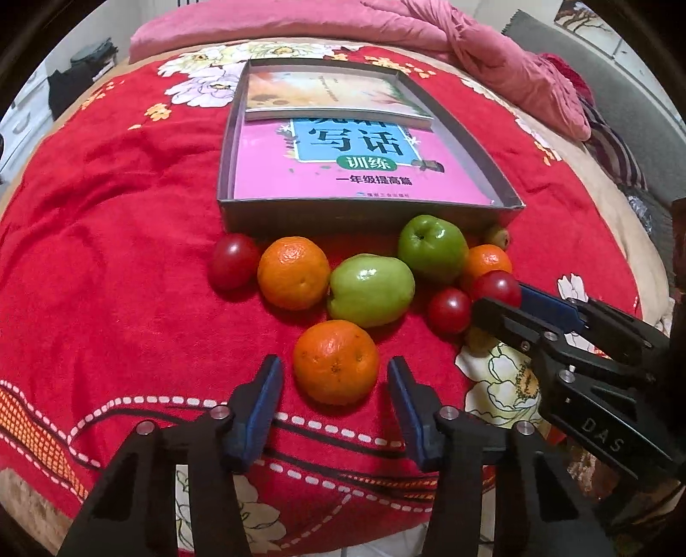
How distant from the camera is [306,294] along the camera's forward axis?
130 millimetres

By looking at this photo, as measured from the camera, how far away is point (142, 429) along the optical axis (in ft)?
0.194

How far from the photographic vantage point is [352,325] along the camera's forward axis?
0.395ft

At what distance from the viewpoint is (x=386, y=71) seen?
0.287 meters

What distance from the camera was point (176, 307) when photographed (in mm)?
123

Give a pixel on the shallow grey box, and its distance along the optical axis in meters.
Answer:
(365, 219), 0.150 meters

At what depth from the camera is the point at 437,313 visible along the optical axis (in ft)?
0.483

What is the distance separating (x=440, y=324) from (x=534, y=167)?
31.9cm

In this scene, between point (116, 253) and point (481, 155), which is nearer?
point (116, 253)

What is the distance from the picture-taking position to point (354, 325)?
12.2cm

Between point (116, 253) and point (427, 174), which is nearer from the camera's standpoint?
point (116, 253)

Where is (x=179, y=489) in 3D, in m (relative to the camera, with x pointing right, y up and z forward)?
(-0.084, -0.105, 0.092)

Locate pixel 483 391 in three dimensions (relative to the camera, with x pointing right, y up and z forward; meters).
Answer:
(0.090, -0.061, 0.139)

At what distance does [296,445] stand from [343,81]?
38.4cm

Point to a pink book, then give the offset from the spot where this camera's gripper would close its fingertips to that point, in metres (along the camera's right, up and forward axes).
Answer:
[356, 172], offset (0.015, 0.128, 0.058)

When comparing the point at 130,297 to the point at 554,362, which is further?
the point at 130,297

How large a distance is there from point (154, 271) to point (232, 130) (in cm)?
12.0

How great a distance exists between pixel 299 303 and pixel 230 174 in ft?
0.335

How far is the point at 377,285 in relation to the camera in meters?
0.128
